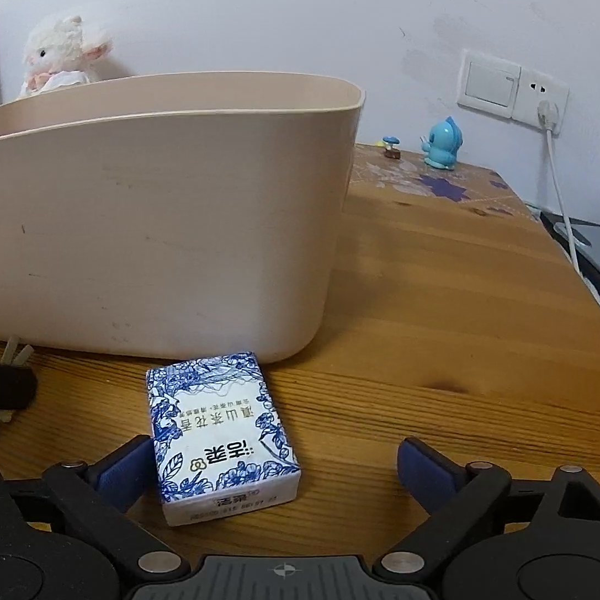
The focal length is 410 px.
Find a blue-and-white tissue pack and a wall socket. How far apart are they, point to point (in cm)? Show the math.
Blue-and-white tissue pack: pixel (223, 451), depth ≈ 13.0 cm
Wall socket: pixel (536, 85), depth ≈ 42.7 cm
Gap in the image plane ≈ 56.6 cm
Depth gap = 42.7 - 13.0 = 29.7 cm
Total distance = √(gap in the image plane² + depth gap²) = √(56.6² + 29.7²) = 63.9 cm
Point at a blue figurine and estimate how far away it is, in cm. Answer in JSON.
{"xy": [444, 140], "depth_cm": 45.6}
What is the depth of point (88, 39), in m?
0.404
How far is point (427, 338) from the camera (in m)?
0.221
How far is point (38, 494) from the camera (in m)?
0.074
